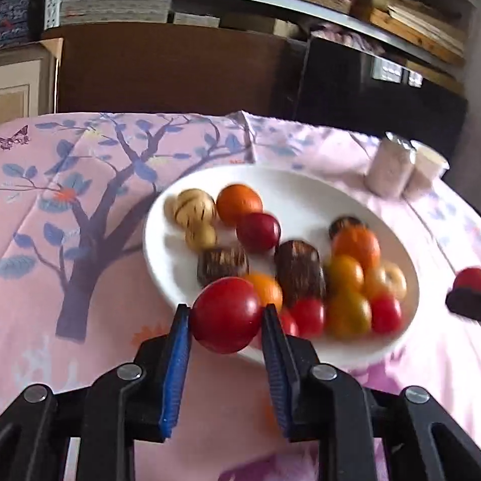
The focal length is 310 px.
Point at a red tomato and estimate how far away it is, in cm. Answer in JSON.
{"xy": [227, 311], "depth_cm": 11.2}
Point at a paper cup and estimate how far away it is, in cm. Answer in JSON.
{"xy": [429, 163], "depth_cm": 39.2}
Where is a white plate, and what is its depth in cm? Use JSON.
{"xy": [306, 204], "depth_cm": 34.7}
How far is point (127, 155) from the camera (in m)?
0.39
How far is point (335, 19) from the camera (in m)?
0.93
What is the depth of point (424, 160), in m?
0.40
